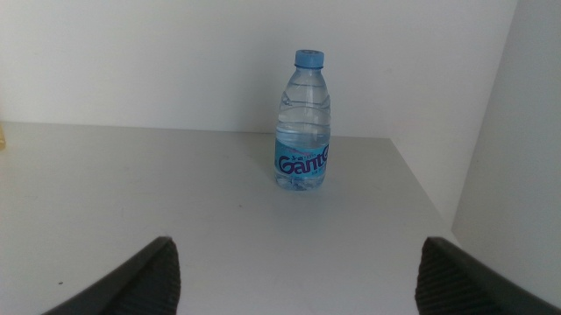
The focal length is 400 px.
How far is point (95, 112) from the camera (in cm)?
63.1
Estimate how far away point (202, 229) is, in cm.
42.2
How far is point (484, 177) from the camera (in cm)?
67.3
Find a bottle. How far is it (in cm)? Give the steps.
Pixel: (304, 110)
Endpoints: (299, 190), (308, 50)
Apparent size = sqrt((308 - 299)^2 + (190 - 50)^2) = 140 px
Actual size: about 17.0 cm
Depth = focal length * actual size / apparent size = 400 * 17.0 / 140 = 48.6 cm
